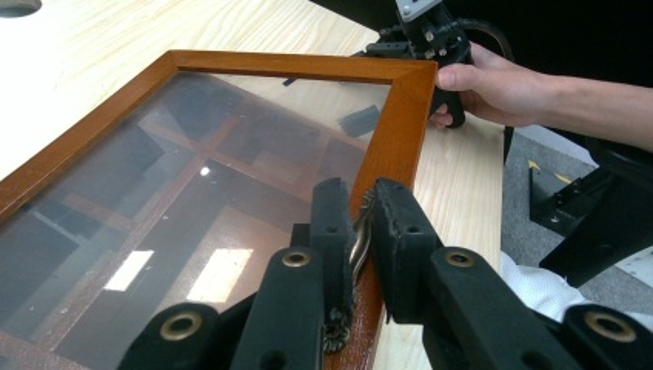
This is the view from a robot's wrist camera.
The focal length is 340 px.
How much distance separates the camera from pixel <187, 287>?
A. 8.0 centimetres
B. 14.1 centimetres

B

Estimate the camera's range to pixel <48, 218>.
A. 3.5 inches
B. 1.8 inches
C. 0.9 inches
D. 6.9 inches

D

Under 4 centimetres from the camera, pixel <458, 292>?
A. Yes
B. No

B

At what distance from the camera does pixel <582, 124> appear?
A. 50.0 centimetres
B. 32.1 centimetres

B

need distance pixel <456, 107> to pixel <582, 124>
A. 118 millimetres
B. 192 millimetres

A

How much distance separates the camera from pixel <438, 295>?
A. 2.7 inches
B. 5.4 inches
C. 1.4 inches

A

